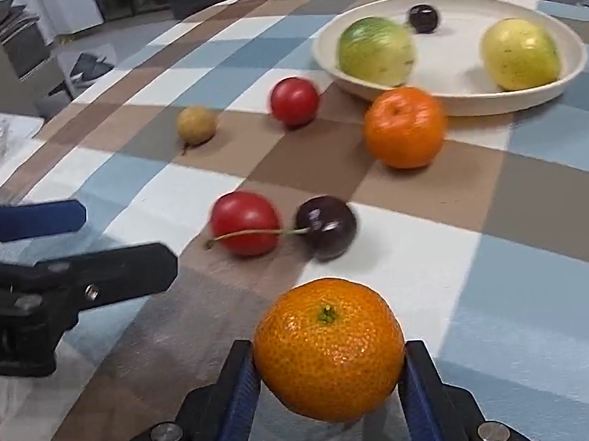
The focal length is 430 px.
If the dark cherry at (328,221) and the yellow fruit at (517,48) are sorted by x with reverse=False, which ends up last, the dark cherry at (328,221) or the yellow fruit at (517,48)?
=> the yellow fruit
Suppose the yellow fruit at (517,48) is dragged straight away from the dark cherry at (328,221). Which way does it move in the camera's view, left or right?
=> right
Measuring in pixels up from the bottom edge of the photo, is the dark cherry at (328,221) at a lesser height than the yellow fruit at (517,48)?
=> yes
